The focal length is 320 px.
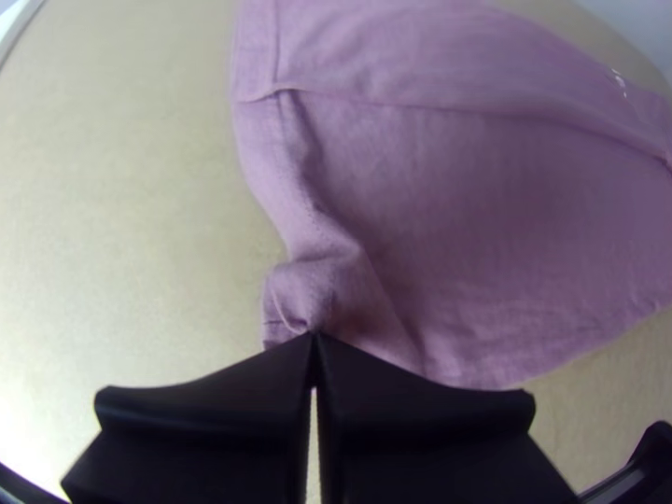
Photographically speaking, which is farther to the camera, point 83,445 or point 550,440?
point 550,440

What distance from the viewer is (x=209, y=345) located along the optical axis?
0.410 ft

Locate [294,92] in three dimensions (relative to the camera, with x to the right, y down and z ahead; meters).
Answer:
(-0.020, -0.083, 0.152)

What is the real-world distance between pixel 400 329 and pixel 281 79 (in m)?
0.139

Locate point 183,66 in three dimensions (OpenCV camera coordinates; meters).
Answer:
(-0.089, -0.112, 0.154)

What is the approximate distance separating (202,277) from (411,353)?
0.324 feet

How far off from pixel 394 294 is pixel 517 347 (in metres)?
0.077

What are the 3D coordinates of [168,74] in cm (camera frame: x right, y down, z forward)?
(-9.7, -10.7, 15.2)

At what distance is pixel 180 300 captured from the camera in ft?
0.418

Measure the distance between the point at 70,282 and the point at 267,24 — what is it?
19.4 cm

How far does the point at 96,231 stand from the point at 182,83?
0.313 feet

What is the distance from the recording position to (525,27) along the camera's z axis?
0.220 metres

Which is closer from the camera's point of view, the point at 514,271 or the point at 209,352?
the point at 209,352

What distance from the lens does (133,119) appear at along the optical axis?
14.2cm

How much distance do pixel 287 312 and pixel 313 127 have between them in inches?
3.54

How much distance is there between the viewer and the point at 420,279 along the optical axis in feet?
0.474

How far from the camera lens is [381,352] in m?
0.133

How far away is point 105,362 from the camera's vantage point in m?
0.115

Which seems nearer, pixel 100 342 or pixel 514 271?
pixel 100 342

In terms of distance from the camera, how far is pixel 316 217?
13.5cm

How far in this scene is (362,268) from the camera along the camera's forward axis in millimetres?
132
